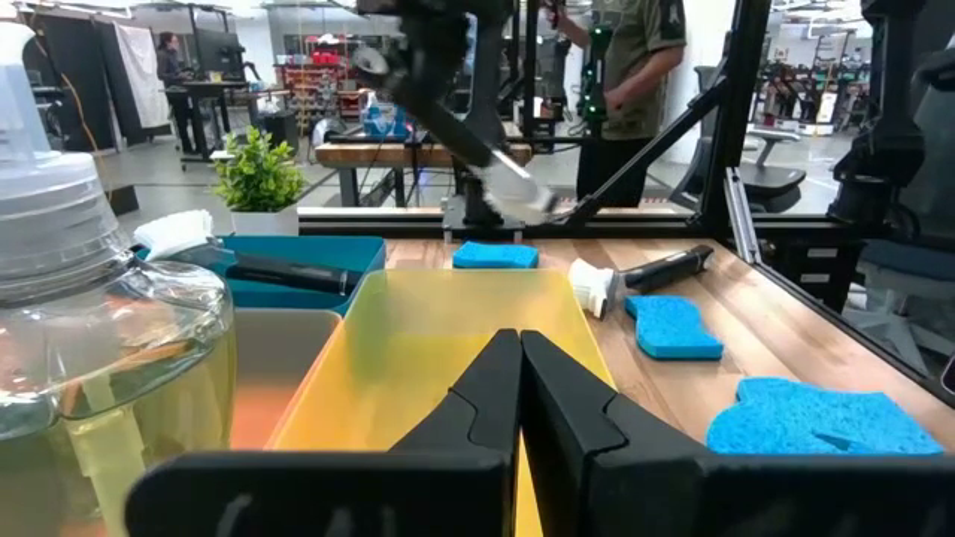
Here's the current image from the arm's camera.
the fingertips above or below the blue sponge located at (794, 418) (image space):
Above
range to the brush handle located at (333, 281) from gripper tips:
0.407 m
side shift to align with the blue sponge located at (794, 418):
0.220 m right
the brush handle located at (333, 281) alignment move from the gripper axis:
0.160 m left / 0.118 m down
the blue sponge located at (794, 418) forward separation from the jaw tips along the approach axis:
0.199 m
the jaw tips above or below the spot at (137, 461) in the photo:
Above
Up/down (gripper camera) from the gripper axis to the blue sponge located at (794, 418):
Down
